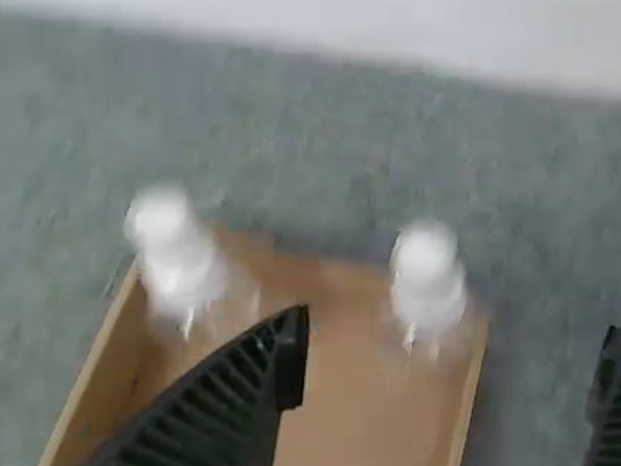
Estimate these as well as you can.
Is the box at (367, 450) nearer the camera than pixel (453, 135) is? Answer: yes
